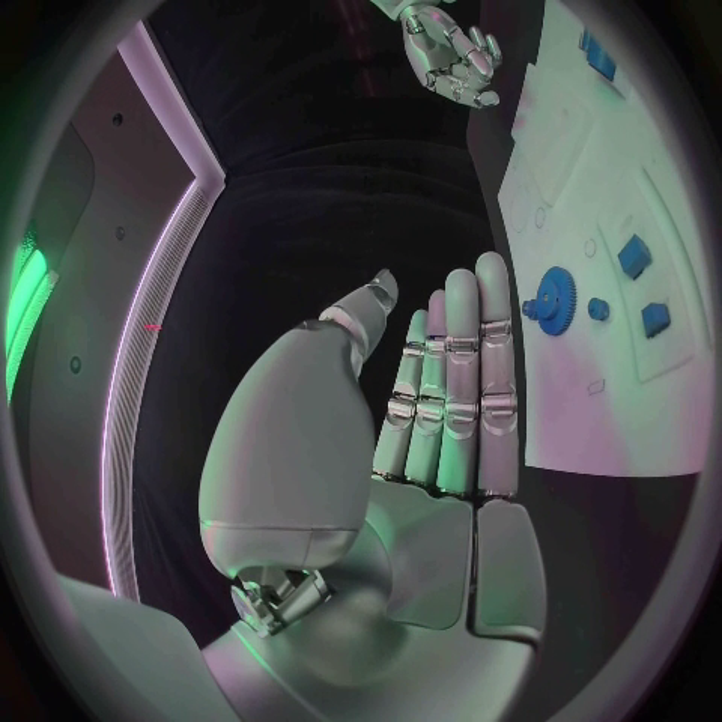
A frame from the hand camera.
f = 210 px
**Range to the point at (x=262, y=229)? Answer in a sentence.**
Measured from the camera, the point at (x=262, y=229) is 0.825 m away.

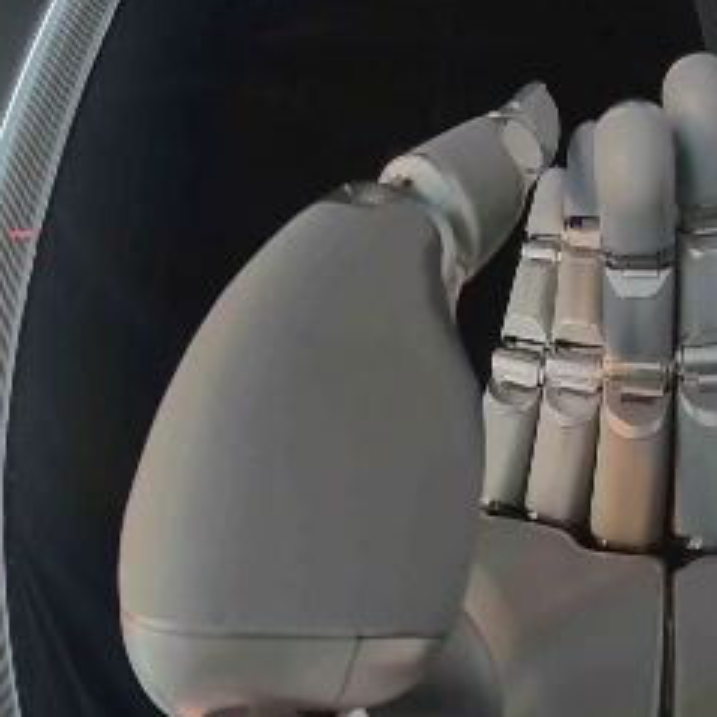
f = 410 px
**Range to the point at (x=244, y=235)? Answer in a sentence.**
Measured from the camera, the point at (x=244, y=235) is 0.715 m away.

